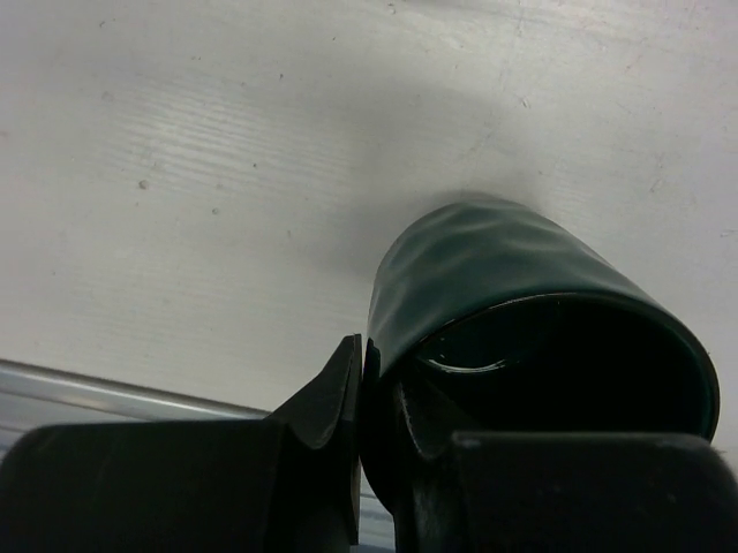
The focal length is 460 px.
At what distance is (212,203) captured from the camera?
0.191 m

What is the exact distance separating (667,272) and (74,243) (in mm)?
263

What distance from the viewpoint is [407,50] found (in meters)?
0.161

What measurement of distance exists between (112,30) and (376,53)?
0.097 m

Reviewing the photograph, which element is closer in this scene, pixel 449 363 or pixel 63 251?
pixel 449 363

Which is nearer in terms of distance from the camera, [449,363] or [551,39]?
[551,39]

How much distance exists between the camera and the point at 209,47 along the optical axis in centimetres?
16.4

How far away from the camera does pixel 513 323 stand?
6.84 inches

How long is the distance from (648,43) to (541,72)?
3.7cm

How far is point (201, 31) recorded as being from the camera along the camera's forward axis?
0.162 meters

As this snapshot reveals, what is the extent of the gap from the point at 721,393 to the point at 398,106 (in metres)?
0.210

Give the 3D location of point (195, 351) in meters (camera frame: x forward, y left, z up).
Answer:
(0.227, 0.092, -0.034)

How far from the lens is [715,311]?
202mm

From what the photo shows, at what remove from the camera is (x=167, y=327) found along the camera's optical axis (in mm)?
221

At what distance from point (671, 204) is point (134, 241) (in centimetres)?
22.8

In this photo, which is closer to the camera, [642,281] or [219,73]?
[219,73]

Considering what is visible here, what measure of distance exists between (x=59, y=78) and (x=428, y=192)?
14.9 centimetres

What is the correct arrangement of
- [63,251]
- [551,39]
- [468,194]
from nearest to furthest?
[551,39] → [468,194] → [63,251]

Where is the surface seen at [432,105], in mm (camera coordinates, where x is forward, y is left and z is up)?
(169, -20, 67)

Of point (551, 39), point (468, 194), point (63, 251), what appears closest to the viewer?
point (551, 39)

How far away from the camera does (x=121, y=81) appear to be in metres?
0.171

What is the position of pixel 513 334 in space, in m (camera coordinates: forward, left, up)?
(0.175, -0.052, -0.020)

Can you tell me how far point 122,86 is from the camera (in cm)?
17.2
